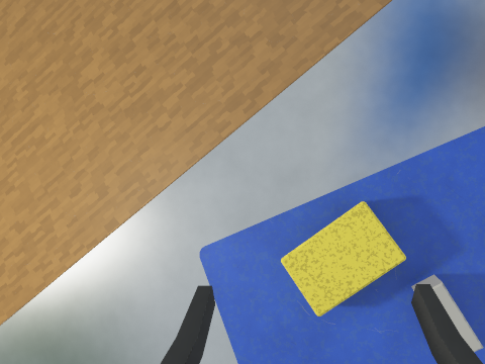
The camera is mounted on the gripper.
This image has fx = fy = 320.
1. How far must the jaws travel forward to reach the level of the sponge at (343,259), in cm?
11.4cm
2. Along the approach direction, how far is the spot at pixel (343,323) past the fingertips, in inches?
4.1in
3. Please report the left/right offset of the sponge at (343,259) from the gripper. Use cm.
3.7cm right
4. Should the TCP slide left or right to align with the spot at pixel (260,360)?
left
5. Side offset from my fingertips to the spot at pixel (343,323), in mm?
41mm right
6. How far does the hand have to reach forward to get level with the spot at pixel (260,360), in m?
0.095m
